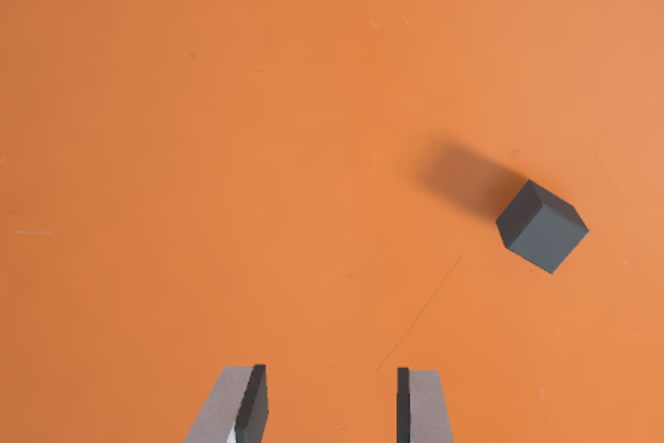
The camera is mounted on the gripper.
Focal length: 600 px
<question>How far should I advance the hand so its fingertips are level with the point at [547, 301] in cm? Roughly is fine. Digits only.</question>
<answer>13</answer>
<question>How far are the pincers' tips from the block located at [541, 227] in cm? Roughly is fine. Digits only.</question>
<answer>13</answer>
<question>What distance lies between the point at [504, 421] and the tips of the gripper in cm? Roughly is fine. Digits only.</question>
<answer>20</answer>
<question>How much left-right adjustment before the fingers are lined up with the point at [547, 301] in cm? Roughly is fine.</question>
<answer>8 to the right</answer>
